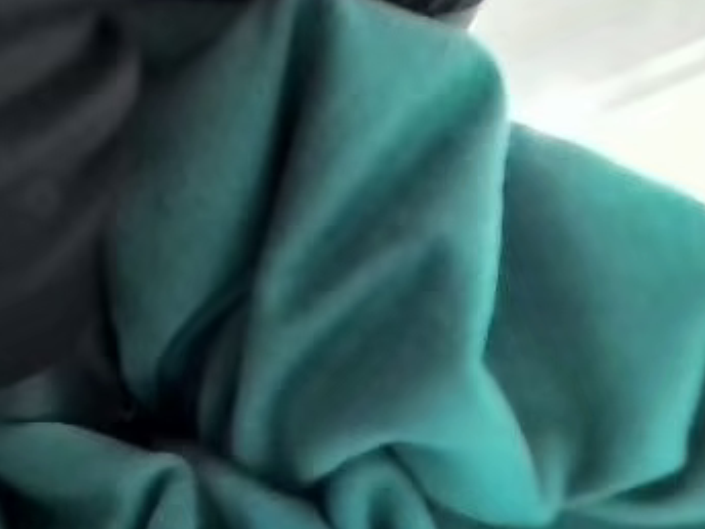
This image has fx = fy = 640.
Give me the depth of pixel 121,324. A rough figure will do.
It's roughly 3 inches from the lens.

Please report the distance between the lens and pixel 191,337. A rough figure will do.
It's 3 inches away.

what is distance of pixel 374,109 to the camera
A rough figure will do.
Approximately 3 inches.

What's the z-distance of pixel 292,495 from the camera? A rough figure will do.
Approximately 3 inches.

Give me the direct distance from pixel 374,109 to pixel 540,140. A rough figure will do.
Around 1 inch.

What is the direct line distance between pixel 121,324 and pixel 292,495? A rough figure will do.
My estimate is 1 inch.

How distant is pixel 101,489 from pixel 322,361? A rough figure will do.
~1 inch

